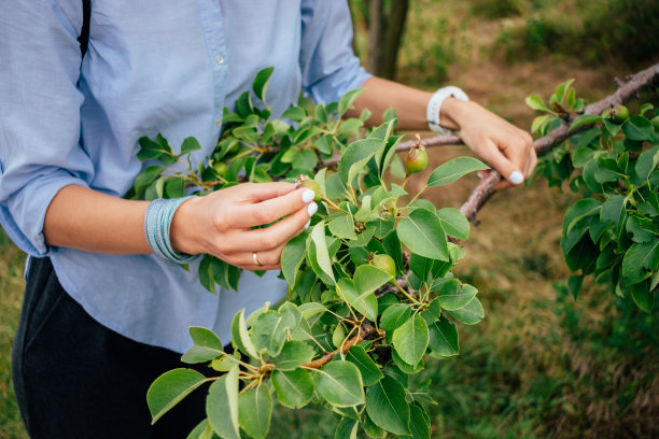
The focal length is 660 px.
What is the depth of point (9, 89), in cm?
63.4
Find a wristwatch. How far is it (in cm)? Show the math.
Position in the image: (437, 107)
Edge pixels: (430, 128), (453, 86)
Apparent span = sqrt((453 - 430)^2 + (128 - 86)^2) = 48 px
Real span ≈ 6.2 cm
Depth = focal length * real span / apparent span = 660 * 6.2 / 48 = 85.2 cm
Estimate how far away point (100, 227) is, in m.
0.667
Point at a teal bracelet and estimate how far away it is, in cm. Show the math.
Position in the image: (162, 229)
Edge pixels: (157, 199), (170, 263)
Apparent span = sqrt((170 - 157)^2 + (263 - 199)^2) = 65 px
Real span ≈ 6.2 cm
Depth = focal length * real span / apparent span = 660 * 6.2 / 65 = 63.0 cm
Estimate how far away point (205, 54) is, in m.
0.720
